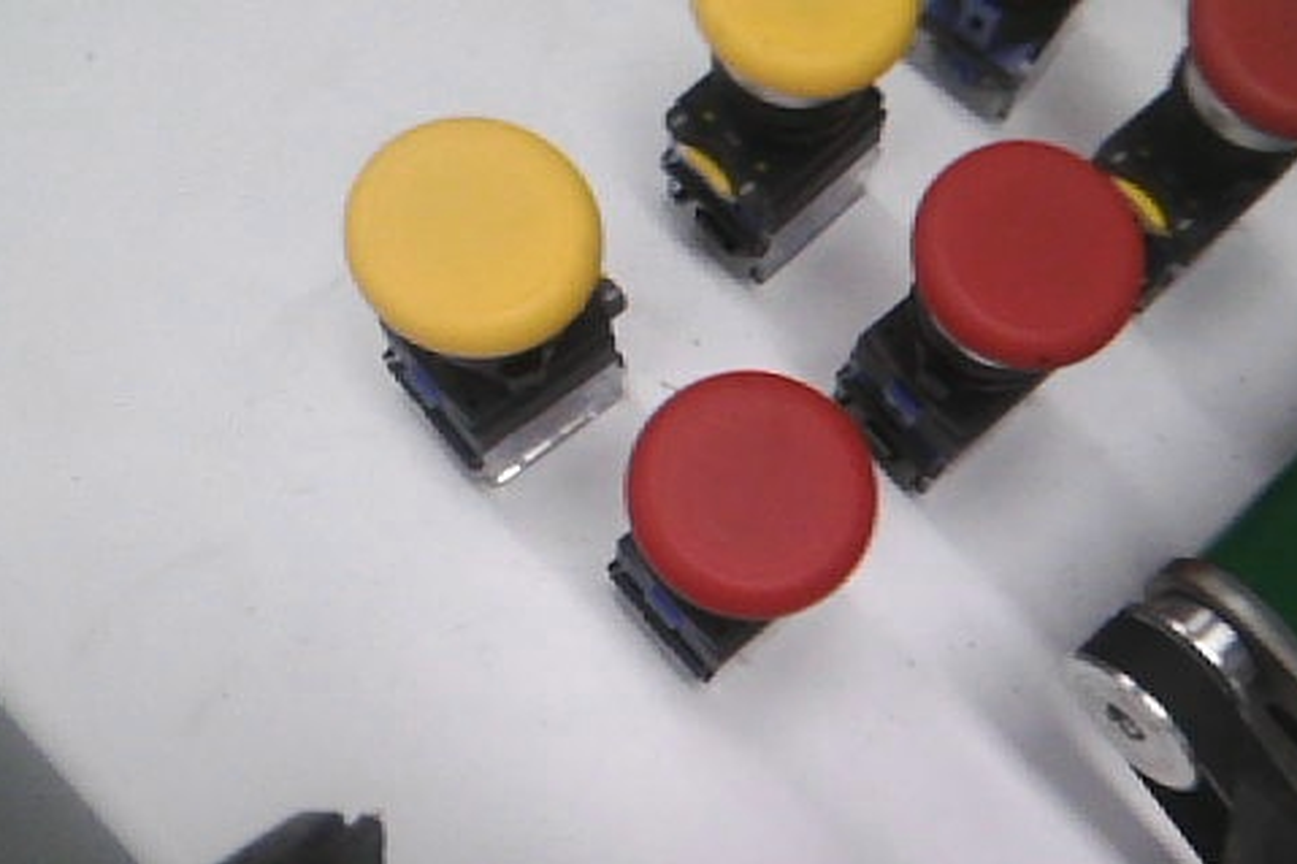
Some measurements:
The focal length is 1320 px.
I want to know how far the red button seen at (748, 475) is from the camera. -> I'd estimate 199 mm.
Planning a pinch grasp: is the red button seen at (748, 475) narrower than the 20 mm finger gap? Write 1 for yes and 0 for no. -> 0
